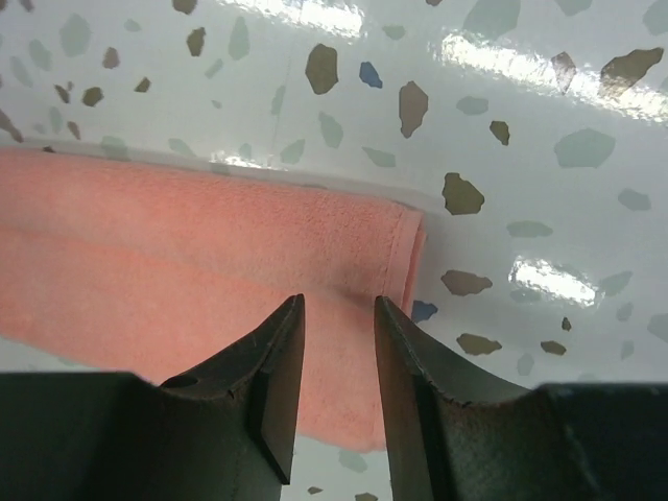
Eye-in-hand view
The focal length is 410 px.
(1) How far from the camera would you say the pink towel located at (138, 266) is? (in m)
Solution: 0.208 metres
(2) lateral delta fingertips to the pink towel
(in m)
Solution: 0.103 metres to the left
